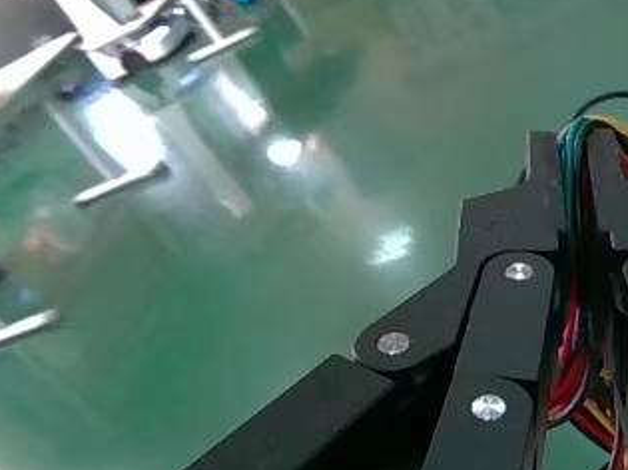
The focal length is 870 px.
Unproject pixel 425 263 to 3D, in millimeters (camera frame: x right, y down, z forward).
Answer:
(326, 84, 2525)

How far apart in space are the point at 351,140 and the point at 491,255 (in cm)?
323.3

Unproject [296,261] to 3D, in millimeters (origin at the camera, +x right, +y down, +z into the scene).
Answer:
(-44, 83, 2923)

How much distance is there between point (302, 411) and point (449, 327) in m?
0.022

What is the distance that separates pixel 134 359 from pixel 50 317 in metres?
0.717

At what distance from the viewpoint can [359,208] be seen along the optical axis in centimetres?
295.0

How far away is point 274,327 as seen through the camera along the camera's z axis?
272.4 centimetres

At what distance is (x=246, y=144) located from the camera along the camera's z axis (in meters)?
3.838

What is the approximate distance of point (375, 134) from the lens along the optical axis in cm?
326.3

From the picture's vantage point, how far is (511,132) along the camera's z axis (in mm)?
2750

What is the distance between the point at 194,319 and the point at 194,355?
0.190m

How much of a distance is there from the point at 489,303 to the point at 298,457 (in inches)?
1.35

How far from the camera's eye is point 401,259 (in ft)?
8.530

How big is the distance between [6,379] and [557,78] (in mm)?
2222

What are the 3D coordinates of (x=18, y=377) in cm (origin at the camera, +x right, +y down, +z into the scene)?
(-99.8, 48.9, 343.5)

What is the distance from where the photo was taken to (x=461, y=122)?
297.7cm

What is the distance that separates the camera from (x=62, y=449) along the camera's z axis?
9.567ft

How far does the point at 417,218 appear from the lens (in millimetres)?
2715
